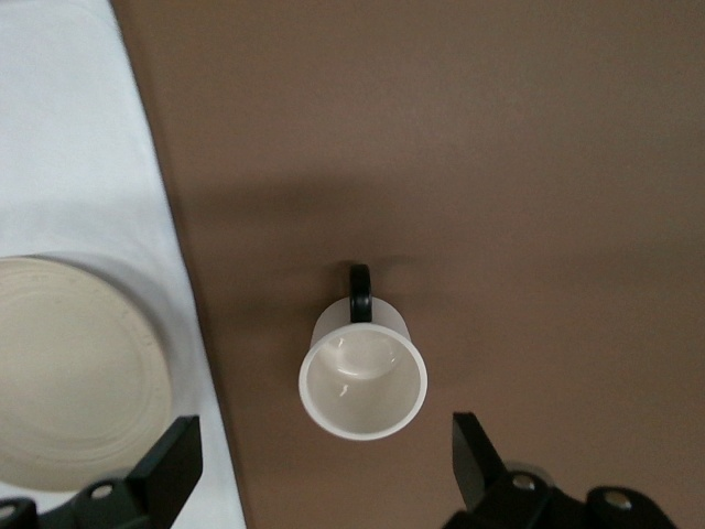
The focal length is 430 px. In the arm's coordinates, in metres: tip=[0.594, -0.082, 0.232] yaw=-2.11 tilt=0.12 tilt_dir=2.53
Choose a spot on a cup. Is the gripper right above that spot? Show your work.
Cup: at (364, 379)
Where the gripper would land: (342, 273)
Offset right in the picture ≈ 0.018 m
Offset up in the picture ≈ -0.101 m
Picture right, in the arm's axes = (cos(yaw), sin(yaw)) = (cos(-2.11), sin(-2.11)) = (-0.513, -0.858)
Picture up, in the arm's axes = (-sin(yaw), cos(yaw)) = (0.858, -0.513)
Move = offset right × picture right + offset up × picture up = 0.018 × (-0.513, -0.858) + (-0.101) × (0.858, -0.513) = (-0.096, 0.036) m
Goal = tip + move = (0.594, -0.082) + (-0.096, 0.036) = (0.498, -0.046) m
Length of the move = √((-0.096)² + 0.036²) = 0.103 m
Lined up (within 0.02 m)? 0.103 ≥ 0.02, so no
